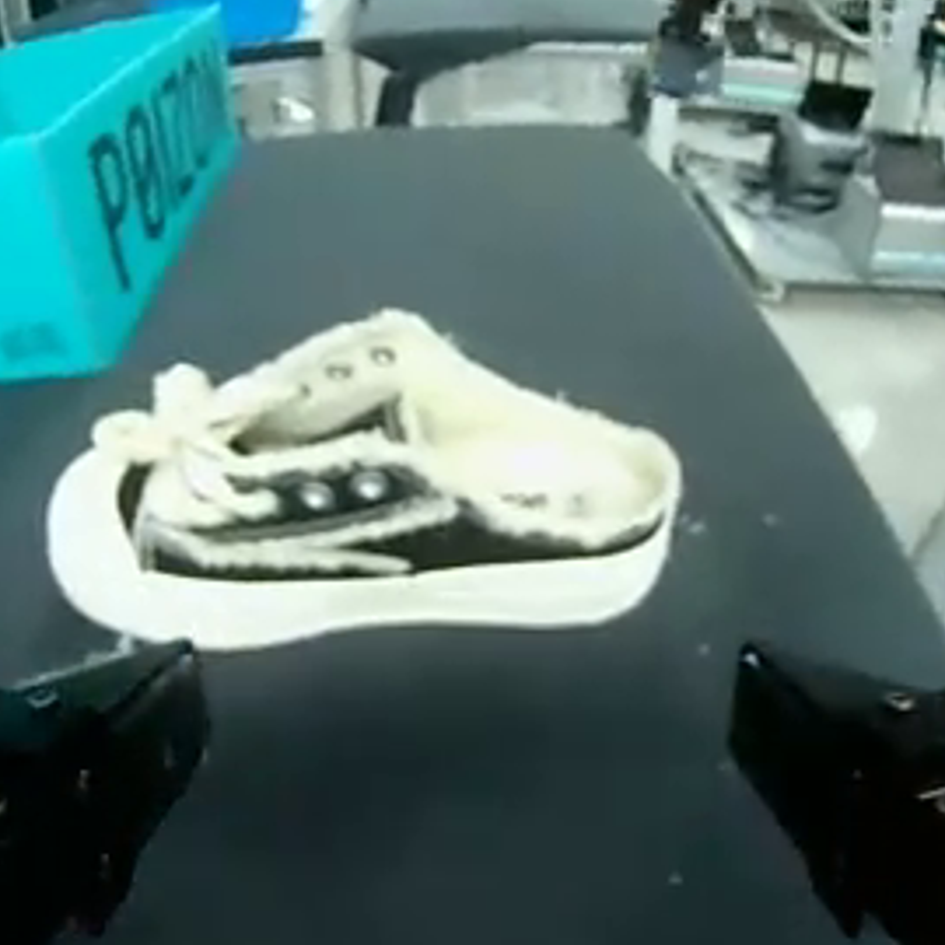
- Hey, how wide's the shoe at [369, 481]?
- Around 11.7 cm.
